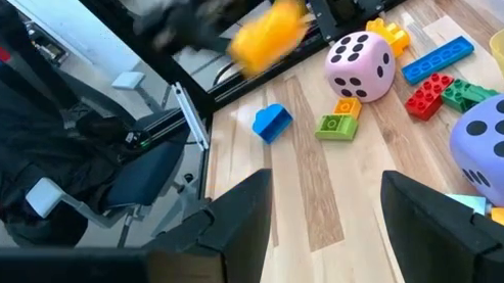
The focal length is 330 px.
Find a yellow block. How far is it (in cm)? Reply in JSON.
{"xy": [268, 37], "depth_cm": 29.4}
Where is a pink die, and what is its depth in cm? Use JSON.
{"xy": [361, 64], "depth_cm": 45.5}
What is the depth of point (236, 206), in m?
0.08
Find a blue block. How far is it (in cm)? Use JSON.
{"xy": [456, 49], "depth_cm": 46.3}
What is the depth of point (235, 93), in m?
0.73
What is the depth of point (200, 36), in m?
0.31
